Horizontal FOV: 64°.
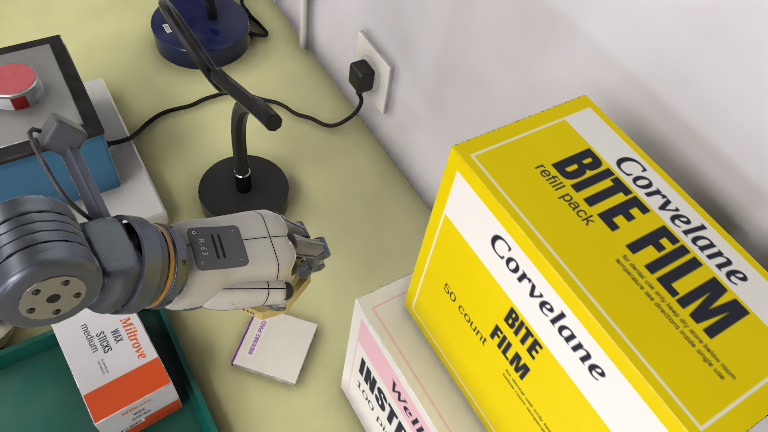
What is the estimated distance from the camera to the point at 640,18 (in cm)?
44.9

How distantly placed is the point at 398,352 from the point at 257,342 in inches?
9.96

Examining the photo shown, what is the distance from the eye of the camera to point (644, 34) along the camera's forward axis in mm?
451

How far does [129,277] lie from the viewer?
0.38 m

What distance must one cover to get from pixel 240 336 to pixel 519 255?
0.45 meters

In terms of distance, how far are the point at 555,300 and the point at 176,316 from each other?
0.51 meters

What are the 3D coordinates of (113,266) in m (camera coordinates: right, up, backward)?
(-0.166, -0.031, -0.376)

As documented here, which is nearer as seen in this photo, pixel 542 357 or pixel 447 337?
pixel 542 357

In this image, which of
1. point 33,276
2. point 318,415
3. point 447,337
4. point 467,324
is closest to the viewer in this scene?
point 33,276

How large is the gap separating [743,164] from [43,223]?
1.468 feet

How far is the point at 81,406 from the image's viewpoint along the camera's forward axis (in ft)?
2.10

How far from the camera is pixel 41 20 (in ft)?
3.21

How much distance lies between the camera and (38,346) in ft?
2.17

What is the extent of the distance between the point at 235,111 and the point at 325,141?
0.26 meters

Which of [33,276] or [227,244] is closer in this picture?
[33,276]

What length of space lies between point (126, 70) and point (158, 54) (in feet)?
0.19

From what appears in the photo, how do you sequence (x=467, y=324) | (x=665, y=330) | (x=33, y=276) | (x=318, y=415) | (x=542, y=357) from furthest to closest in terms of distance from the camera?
(x=318, y=415) → (x=467, y=324) → (x=542, y=357) → (x=33, y=276) → (x=665, y=330)

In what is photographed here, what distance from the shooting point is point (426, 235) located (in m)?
0.44

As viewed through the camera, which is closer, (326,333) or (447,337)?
(447,337)

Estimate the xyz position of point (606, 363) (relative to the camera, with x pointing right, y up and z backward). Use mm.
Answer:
(113, -75, -310)

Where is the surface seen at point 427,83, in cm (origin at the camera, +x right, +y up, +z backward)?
(5.2, 15.9, -73.7)

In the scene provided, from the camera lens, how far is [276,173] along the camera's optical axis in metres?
0.82

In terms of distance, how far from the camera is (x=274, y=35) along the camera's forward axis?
102.3 cm
